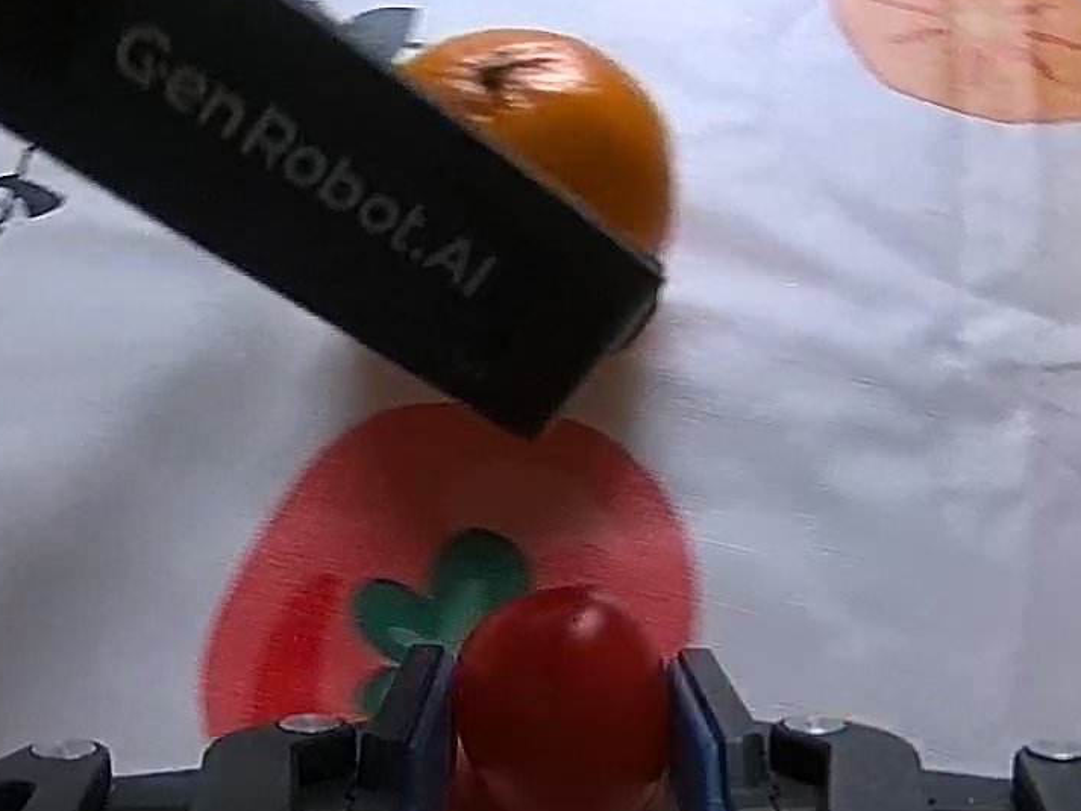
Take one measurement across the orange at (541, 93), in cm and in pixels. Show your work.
Actual size ≈ 4.8 cm
Endpoints: (460, 34), (675, 193)
Size in pixels = sqrt((675 - 460)^2 + (193 - 34)^2) = 267 px
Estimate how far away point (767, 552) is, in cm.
18.6
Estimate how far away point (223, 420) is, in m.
0.207
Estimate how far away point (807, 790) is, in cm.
10.0
